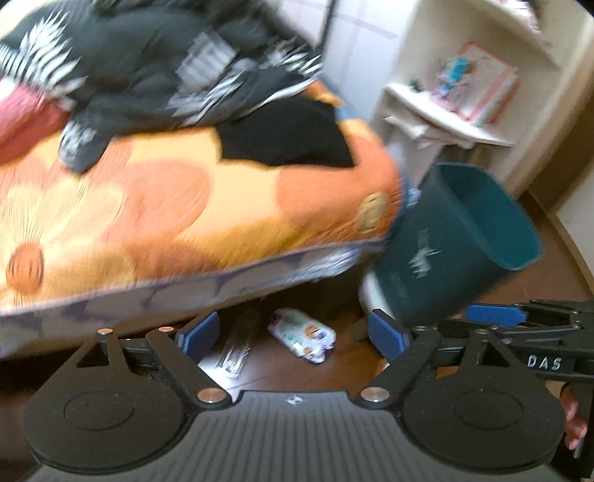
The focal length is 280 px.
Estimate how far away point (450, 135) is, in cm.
72.6
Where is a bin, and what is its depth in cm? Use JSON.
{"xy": [457, 241], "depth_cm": 36.1}
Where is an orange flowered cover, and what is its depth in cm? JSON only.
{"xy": [186, 208], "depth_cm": 34.2}
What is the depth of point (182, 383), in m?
0.063
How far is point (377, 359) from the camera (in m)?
0.671
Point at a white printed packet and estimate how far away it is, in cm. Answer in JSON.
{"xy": [303, 336], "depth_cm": 65.1}
